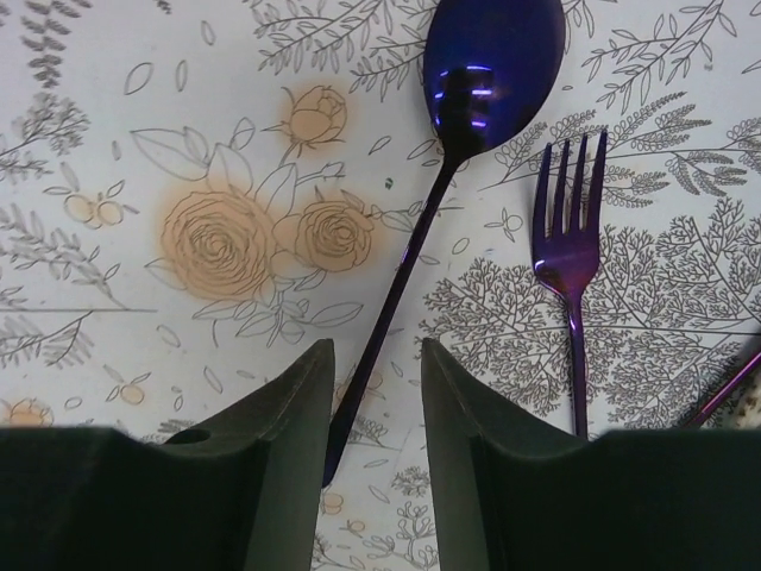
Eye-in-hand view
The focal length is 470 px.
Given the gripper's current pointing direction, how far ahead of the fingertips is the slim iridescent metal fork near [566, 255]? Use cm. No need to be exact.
The slim iridescent metal fork near [566, 255] is 4 centimeters ahead.
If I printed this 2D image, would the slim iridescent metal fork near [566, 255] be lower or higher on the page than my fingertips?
In the 2D image, the slim iridescent metal fork near [566, 255] appears higher than the fingertips.
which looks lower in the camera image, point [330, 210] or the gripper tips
The gripper tips are lower in the camera image.
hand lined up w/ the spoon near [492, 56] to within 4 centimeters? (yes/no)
no
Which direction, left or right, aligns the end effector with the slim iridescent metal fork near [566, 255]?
The slim iridescent metal fork near [566, 255]? right.
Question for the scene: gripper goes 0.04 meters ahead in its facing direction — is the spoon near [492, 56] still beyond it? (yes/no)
yes
